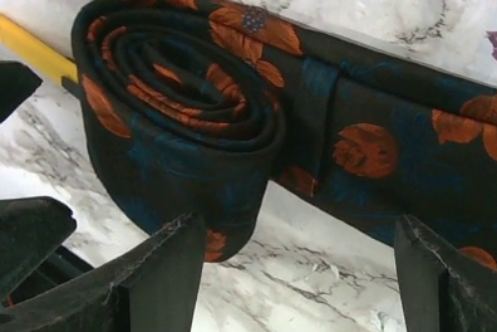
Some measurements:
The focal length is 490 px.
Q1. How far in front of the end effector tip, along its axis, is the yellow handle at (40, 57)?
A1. Roughly 4.4 in.

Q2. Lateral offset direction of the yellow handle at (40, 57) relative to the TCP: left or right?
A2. Left.

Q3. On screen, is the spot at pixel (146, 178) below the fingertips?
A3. No.

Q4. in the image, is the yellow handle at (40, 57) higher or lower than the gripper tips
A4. Higher.

